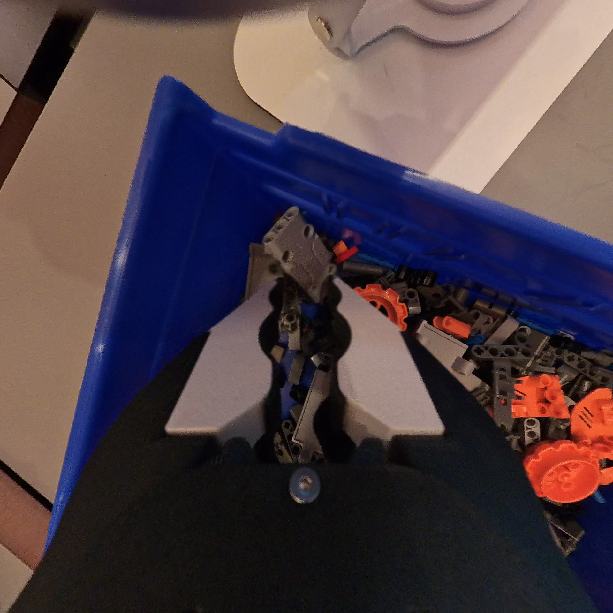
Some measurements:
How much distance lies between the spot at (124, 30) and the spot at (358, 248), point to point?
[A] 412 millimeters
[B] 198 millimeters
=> B
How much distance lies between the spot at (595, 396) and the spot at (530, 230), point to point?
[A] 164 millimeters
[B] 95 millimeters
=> A
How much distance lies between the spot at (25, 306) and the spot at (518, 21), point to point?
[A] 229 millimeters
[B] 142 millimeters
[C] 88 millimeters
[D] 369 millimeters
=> D
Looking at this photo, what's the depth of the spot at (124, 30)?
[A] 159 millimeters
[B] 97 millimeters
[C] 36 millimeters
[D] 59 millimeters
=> A
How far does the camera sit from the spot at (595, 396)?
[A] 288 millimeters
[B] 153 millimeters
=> B
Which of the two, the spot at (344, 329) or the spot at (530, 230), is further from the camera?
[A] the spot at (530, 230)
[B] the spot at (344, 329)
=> B
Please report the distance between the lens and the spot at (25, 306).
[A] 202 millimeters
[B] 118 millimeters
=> A
